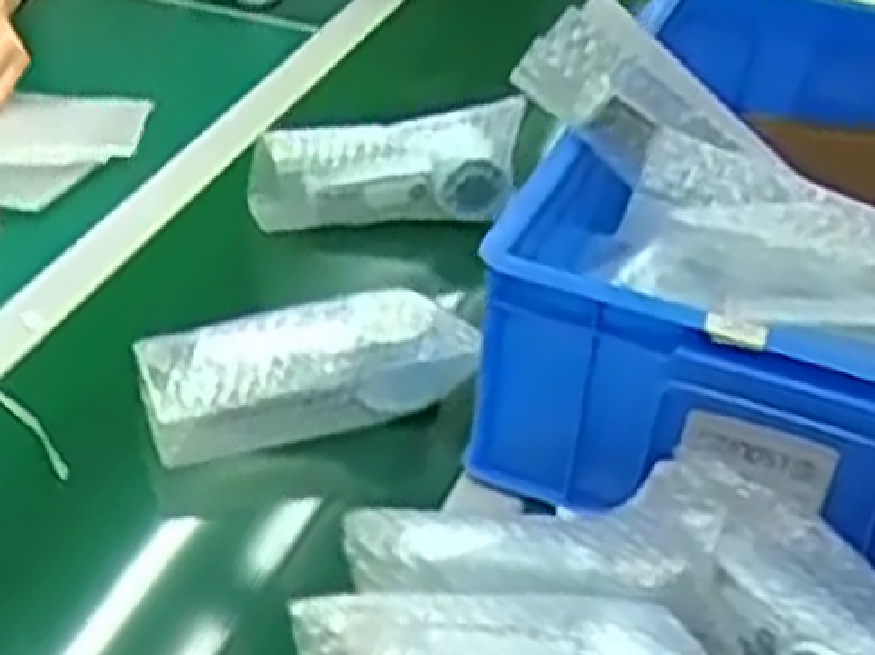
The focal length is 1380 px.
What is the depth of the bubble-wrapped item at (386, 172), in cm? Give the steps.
Edges: (247, 195), (512, 156)
Real span ≈ 20.3 cm
Span in pixels = √((512 - 247)² + (195 - 156)²) = 268 px
Distance = focal length × real span / span in pixels = 1380 × 20.3 / 268 = 104.5 cm
